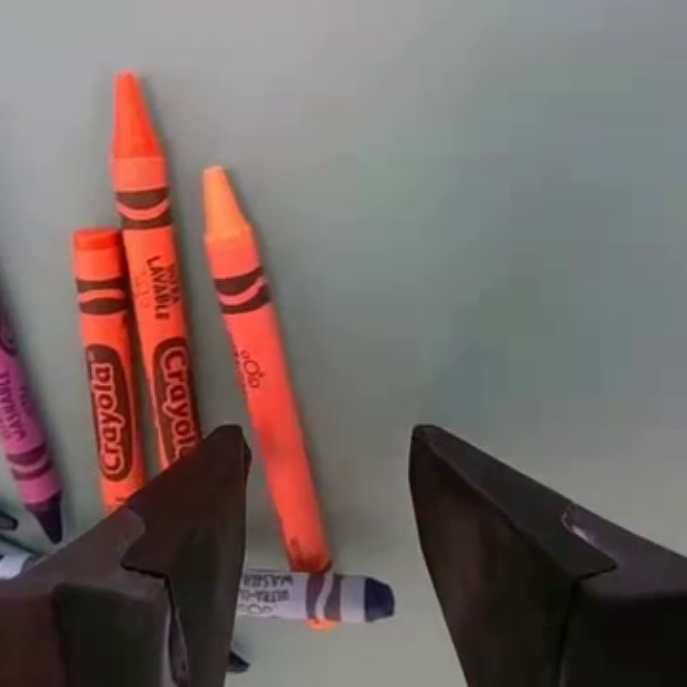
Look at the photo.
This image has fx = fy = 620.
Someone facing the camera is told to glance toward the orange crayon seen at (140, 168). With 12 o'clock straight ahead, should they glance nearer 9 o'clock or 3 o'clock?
3 o'clock.
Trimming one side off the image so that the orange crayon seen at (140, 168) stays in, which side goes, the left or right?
Right.
